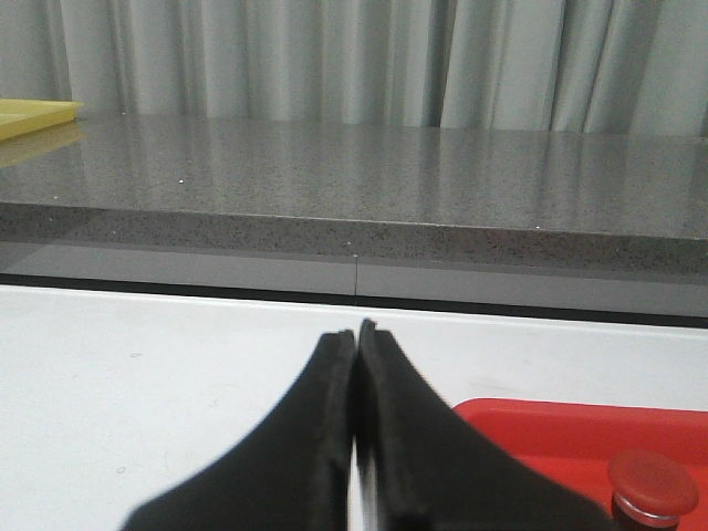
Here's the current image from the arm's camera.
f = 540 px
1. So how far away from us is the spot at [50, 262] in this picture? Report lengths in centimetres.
Around 59.4 cm.
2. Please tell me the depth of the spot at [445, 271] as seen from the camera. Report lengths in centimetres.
Around 55.9 cm.
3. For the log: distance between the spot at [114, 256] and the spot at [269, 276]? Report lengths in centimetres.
Around 16.8 cm.
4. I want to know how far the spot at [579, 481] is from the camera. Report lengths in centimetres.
Around 35.2 cm.
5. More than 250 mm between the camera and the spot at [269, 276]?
Yes.
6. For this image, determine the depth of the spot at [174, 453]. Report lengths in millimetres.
Around 373 mm.
